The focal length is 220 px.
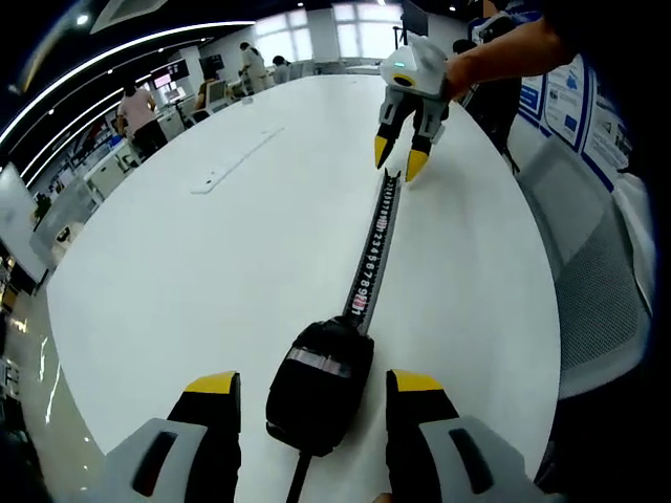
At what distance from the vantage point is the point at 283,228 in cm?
26.9

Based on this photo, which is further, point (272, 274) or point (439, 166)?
point (439, 166)

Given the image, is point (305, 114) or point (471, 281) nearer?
point (471, 281)

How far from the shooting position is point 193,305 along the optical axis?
217 mm

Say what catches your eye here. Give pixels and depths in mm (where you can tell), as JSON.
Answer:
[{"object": "case", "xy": [320, 383], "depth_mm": 96}, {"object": "blade", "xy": [376, 253], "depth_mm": 225}, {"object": "grey mesh chair", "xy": [603, 284]}]

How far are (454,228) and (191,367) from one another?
0.340 meters

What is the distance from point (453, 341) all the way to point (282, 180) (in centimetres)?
32.1

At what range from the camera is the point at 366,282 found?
207 millimetres

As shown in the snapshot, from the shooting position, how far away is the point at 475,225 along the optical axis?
0.247m

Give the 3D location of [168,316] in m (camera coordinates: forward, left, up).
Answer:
(0.210, 0.180, -0.061)

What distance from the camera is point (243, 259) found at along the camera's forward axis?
24.8 centimetres

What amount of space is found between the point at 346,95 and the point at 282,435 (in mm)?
993

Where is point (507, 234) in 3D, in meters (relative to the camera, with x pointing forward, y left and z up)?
(0.234, -0.265, 0.044)

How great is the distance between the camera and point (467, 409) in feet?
0.431

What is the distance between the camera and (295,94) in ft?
2.651

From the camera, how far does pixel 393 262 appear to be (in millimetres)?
226

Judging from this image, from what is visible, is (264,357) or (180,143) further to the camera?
(180,143)

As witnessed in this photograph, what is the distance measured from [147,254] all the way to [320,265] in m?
0.284
